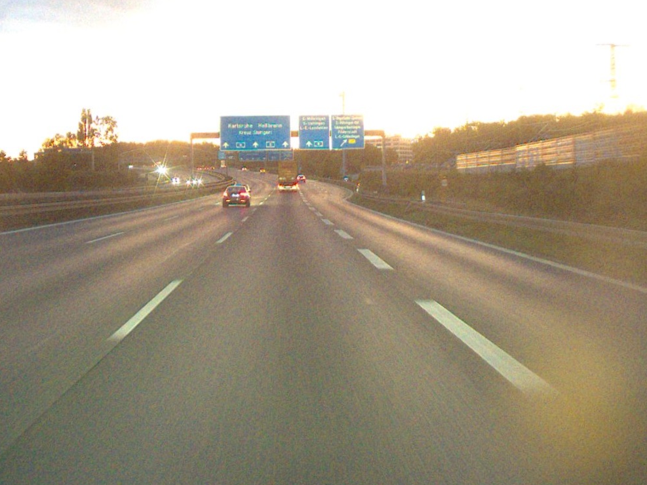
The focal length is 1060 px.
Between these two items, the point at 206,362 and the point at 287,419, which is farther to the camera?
the point at 206,362

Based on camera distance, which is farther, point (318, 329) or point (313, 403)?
point (318, 329)

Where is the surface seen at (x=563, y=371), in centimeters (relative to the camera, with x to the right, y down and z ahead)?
(201, 104, 898)

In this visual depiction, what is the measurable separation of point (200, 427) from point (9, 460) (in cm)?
128

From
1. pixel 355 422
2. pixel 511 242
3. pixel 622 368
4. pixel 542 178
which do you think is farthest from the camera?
pixel 542 178

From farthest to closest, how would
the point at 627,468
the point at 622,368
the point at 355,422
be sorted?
1. the point at 622,368
2. the point at 355,422
3. the point at 627,468

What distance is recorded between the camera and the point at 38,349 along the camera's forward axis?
987 centimetres

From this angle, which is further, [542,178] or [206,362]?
[542,178]

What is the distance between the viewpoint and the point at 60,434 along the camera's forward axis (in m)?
6.57

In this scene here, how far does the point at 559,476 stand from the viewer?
569 cm

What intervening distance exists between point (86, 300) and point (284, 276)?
4.57m

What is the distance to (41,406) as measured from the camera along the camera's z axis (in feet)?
24.2

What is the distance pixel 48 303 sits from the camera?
44.9 ft

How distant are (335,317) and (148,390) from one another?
4862mm

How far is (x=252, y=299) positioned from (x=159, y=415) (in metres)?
7.15

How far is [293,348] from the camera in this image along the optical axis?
10.1 m

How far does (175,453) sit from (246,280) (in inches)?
436

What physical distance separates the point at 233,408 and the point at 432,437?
1502mm

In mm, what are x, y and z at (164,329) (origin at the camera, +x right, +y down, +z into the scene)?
(-1681, 881, 11241)

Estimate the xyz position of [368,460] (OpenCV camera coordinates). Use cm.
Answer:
(25, 116, 601)

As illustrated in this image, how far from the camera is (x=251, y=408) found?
733 cm

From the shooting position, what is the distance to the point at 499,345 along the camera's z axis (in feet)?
33.8

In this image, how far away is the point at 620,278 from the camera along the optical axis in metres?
18.1
